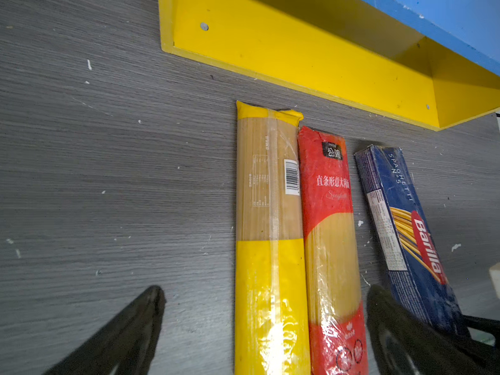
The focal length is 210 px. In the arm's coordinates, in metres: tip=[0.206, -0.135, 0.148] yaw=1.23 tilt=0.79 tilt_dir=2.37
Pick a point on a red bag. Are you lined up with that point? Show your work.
Red bag: pixel (328, 227)
Going straight down, the gripper lands at: (207, 261)
Error right in the image: about 0.133 m
Error up in the image: about 0.032 m
Image right, in the arm's axes = (cos(yaw), sin(yaw)) = (cos(1.23), sin(1.23)) = (0.334, 0.942)
Image up, in the arm's axes = (-sin(yaw), cos(yaw)) = (-0.942, 0.334)
Move = error right * image right + error up * image up = 0.133 * (0.334, 0.942) + 0.032 * (-0.942, 0.334) = (0.014, 0.136) m
New position = tip + move = (0.206, -0.135) + (0.014, 0.136) = (0.220, 0.001) m
Length of the move = sqrt(0.014^2 + 0.136^2) = 0.137 m
Lined up (within 0.02 m)? 0.137 >= 0.02, so no
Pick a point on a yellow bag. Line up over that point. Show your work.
Yellow bag: pixel (269, 227)
Going straight down, the gripper lands at: (207, 261)
Error right in the image: about 0.059 m
Error up in the image: about 0.032 m
Image right, in the arm's axes = (cos(yaw), sin(yaw)) = (cos(1.23), sin(1.23)) = (0.334, 0.942)
Image up, in the arm's axes = (-sin(yaw), cos(yaw)) = (-0.942, 0.334)
Move = error right * image right + error up * image up = 0.059 * (0.334, 0.942) + 0.032 * (-0.942, 0.334) = (-0.010, 0.066) m
New position = tip + move = (0.206, -0.135) + (-0.010, 0.066) = (0.196, -0.069) m
Length of the move = sqrt((-0.010)^2 + 0.066^2) = 0.067 m
Lined up before the move (within 0.02 m)? 0.067 >= 0.02, so no
